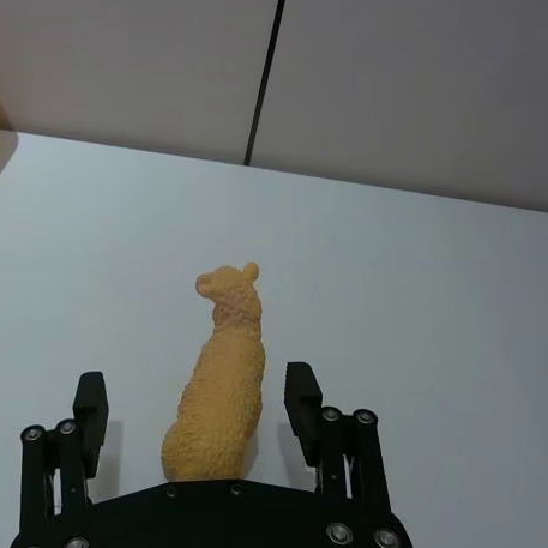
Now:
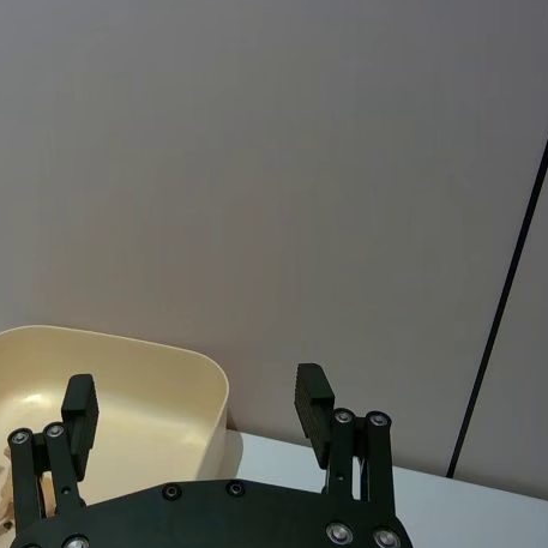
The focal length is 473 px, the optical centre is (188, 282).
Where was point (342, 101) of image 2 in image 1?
out of view
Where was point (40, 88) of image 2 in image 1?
out of view
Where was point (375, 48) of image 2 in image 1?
out of view
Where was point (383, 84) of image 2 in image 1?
out of view
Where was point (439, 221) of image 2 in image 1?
out of view
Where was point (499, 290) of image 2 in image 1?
out of view
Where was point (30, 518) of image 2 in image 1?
on the gripper
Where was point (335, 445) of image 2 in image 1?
on the gripper
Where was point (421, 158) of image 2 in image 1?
out of view
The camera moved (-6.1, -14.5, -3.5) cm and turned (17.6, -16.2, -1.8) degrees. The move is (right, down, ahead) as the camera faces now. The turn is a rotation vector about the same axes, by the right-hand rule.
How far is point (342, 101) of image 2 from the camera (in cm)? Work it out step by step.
Same point in image 1: out of view, so can't triangulate
Estimated depth ≈ 29.5 cm
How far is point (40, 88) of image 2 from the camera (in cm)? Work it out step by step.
Same point in image 1: out of view, so can't triangulate
Estimated depth ≈ 35.6 cm
